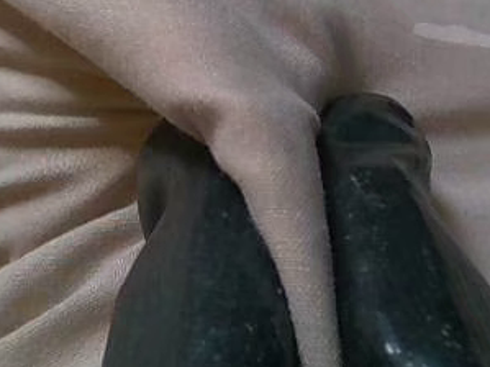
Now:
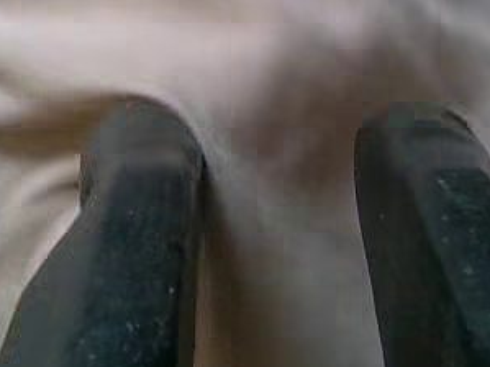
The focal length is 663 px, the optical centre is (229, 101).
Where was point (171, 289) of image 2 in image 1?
on the gripper
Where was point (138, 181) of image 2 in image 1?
on the gripper
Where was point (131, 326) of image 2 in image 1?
on the gripper
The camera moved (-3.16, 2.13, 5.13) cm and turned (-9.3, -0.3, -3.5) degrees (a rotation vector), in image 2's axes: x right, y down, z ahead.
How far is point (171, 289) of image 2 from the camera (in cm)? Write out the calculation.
Match in image 1: it moves with the camera, so can't triangulate
Estimated depth ≈ 6.2 cm
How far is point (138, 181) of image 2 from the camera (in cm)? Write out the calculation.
Match in image 1: it moves with the camera, so can't triangulate
Estimated depth ≈ 7.2 cm
